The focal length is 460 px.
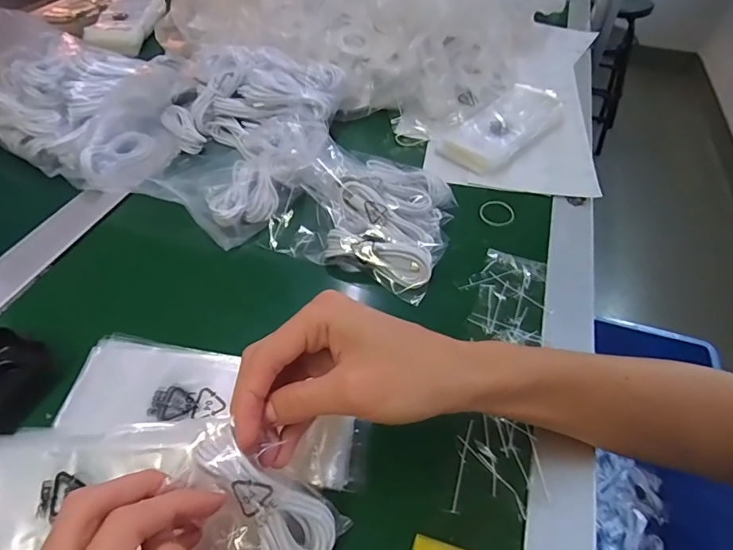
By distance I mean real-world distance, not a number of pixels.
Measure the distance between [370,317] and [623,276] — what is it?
1.426 m

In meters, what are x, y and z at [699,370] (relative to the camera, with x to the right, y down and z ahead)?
(0.217, 0.062, 0.298)

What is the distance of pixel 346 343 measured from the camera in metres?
0.239

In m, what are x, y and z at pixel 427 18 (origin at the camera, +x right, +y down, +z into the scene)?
(0.072, -0.302, 0.542)

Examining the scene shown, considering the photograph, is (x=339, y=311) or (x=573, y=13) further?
(x=573, y=13)

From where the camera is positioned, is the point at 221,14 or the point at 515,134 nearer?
the point at 515,134

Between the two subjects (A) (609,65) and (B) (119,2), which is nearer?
(B) (119,2)

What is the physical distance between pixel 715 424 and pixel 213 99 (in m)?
0.538

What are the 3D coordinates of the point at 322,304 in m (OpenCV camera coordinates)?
(-0.023, 0.016, 0.246)

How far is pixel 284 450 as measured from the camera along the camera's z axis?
0.813 feet

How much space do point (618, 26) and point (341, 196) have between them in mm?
1823

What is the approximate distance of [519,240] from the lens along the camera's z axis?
0.427 m

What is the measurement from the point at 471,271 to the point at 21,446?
1.110 feet

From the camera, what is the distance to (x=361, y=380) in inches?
8.94

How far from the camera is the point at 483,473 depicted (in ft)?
0.931

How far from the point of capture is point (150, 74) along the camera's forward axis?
0.524 m

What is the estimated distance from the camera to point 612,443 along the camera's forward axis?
286mm

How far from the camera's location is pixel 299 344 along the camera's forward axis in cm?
24.3

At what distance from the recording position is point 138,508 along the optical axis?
0.641ft

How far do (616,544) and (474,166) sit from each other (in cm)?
86.5

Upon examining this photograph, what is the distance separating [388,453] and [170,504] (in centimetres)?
14.1

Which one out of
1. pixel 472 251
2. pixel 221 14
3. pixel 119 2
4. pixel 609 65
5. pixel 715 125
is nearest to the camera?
pixel 472 251

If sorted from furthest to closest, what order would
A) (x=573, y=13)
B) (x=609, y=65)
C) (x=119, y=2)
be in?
(x=609, y=65) > (x=573, y=13) > (x=119, y=2)
